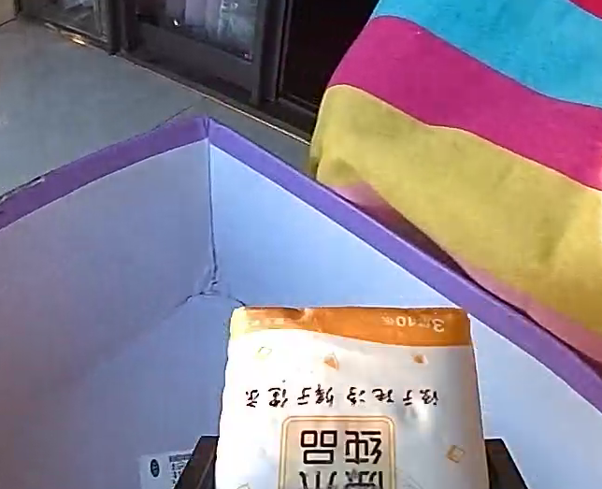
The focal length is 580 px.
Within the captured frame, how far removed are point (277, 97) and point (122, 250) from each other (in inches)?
40.05

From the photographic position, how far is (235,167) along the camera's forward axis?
9.79 inches

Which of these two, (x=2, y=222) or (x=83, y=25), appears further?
(x=83, y=25)

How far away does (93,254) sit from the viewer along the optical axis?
24.6 cm

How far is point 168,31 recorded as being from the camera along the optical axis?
1.30 m

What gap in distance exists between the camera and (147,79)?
1308mm

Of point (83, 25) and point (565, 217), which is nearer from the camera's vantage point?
point (565, 217)

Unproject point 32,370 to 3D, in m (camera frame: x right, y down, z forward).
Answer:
(-0.127, 0.056, 0.246)

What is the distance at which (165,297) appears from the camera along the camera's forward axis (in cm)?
29.7

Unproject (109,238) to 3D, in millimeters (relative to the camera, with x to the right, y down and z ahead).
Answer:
(-85, -4, 248)

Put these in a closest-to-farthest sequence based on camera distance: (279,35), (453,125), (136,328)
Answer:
(453,125) < (136,328) < (279,35)

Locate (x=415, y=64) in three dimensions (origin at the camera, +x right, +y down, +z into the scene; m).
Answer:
(0.043, -0.069, 0.211)

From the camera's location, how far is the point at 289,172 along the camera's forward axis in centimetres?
22.8

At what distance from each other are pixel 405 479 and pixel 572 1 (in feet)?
0.73

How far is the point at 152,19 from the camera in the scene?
1344 millimetres

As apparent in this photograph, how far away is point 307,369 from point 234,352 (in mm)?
16

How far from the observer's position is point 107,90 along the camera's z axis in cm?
127.2

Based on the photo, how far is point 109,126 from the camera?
117.9cm

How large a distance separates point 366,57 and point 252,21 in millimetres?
1078

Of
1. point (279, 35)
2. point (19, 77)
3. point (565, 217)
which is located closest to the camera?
point (565, 217)

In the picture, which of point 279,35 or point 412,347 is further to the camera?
point 279,35

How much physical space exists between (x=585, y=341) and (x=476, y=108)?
0.09 m

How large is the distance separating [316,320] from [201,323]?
197mm
